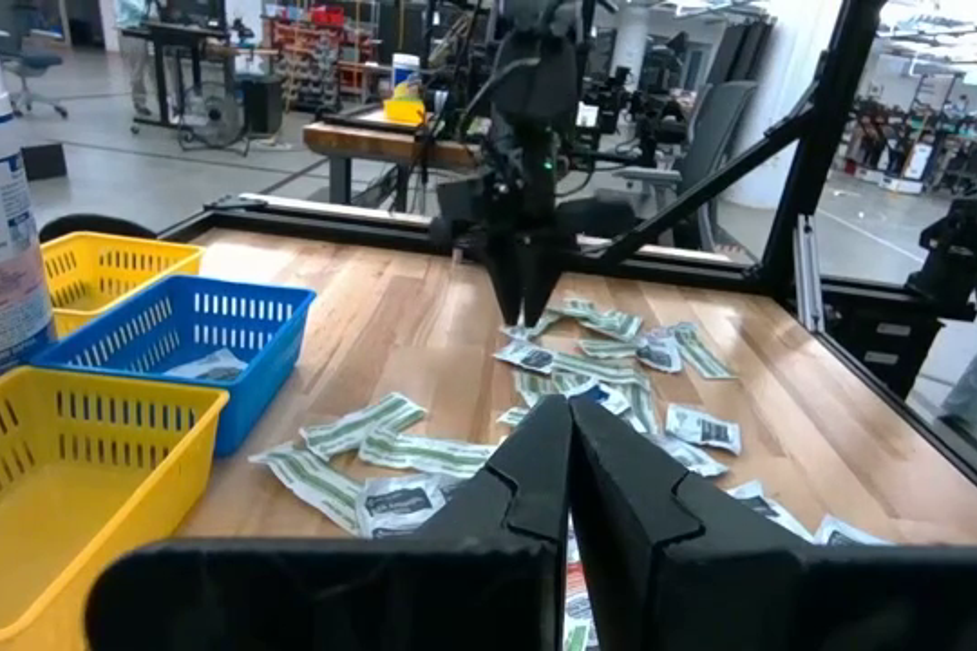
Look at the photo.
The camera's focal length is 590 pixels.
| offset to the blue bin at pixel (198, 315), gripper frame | Left 0.256 m, down 0.087 m, forward 0.331 m |
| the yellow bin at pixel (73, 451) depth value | 0.320 m |
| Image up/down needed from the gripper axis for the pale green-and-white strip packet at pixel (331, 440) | Down |
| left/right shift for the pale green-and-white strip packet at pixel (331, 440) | Left 0.128 m |
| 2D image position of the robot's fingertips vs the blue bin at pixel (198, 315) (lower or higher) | Lower |
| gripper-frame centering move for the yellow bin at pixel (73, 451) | Left 0.254 m, down 0.116 m |
